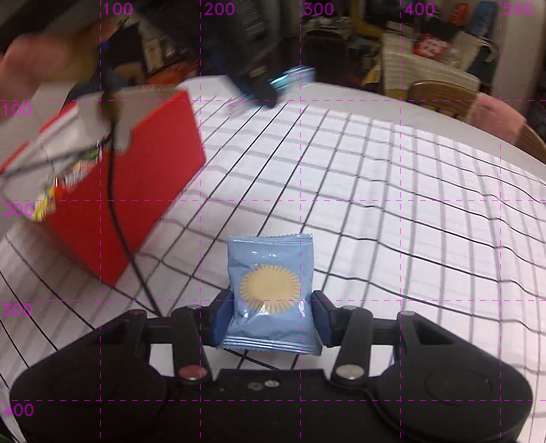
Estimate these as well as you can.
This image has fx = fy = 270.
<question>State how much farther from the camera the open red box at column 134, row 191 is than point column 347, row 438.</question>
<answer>19.9 centimeters</answer>
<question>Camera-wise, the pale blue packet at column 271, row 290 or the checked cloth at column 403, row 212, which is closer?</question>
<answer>the pale blue packet</answer>
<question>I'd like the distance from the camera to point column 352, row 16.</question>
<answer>320.5 centimeters</answer>
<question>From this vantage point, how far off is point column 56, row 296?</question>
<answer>21.9 centimeters</answer>
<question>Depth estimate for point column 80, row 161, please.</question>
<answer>34.7 centimeters</answer>
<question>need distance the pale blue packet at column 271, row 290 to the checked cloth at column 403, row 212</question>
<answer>20.4 centimeters</answer>
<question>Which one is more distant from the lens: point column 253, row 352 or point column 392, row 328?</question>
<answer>point column 253, row 352</answer>
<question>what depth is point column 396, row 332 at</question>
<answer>8.1 centimeters</answer>
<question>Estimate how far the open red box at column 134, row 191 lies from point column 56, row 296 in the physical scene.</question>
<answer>15.9 centimeters</answer>
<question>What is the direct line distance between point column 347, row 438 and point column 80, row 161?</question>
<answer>47.5 centimeters</answer>
